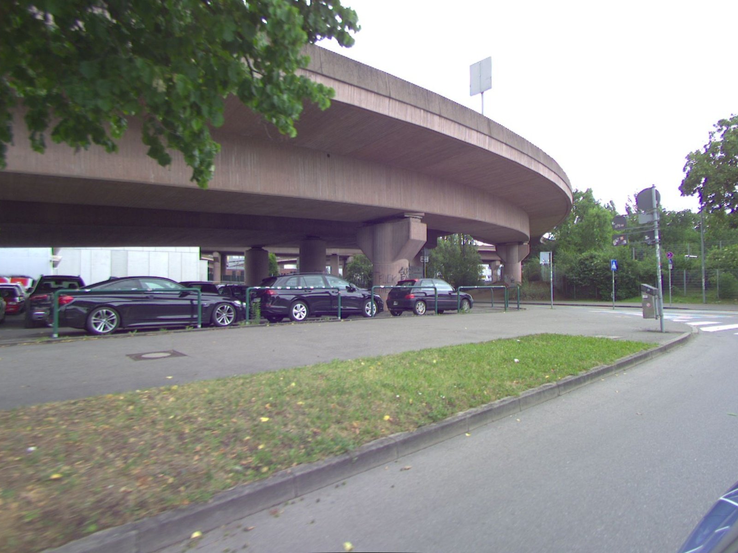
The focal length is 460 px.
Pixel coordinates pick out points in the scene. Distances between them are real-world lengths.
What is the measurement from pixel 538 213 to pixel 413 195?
92.9ft

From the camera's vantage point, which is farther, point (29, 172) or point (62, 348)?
point (29, 172)

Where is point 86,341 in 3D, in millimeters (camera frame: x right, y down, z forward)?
(-5610, 1245, 9066)

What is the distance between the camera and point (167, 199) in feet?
55.6

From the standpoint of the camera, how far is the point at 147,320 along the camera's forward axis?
11043mm

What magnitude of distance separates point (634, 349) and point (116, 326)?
10.9m

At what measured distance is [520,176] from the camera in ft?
92.4

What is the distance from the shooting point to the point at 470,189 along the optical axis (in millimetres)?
28392

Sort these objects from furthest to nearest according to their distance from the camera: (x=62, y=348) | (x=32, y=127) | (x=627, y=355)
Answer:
(x=62, y=348)
(x=627, y=355)
(x=32, y=127)

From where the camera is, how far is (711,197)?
30083 mm

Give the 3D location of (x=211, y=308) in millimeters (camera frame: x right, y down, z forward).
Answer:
(-4127, 790, 11979)

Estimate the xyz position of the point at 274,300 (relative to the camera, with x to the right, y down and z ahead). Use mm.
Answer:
(-2706, 658, 13111)

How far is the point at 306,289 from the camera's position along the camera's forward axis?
13.8 metres

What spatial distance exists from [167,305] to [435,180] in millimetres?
17239

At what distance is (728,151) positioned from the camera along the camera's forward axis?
101ft

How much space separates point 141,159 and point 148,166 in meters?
0.26

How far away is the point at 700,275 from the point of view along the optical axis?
37.3 meters

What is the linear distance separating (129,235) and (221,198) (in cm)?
1377

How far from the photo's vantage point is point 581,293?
4457 cm

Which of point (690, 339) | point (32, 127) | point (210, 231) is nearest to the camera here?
point (32, 127)

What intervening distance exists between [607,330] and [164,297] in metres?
10.9

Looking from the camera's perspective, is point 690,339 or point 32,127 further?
point 690,339
